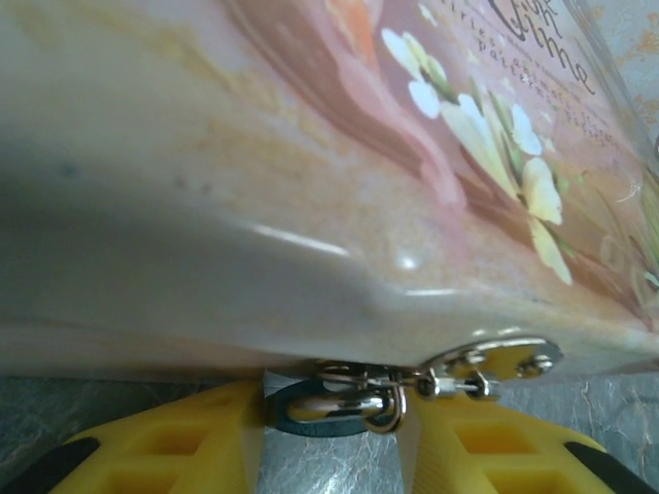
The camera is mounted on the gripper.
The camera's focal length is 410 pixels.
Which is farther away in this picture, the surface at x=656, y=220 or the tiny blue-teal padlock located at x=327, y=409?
The surface at x=656, y=220.
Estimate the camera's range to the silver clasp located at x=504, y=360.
About 5.4 centimetres.
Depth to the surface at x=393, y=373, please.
About 6.4 centimetres.
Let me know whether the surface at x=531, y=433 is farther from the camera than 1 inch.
Yes.
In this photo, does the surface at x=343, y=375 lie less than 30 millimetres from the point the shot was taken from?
No.
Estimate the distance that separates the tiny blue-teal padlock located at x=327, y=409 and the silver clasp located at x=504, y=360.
About 3.1 centimetres.
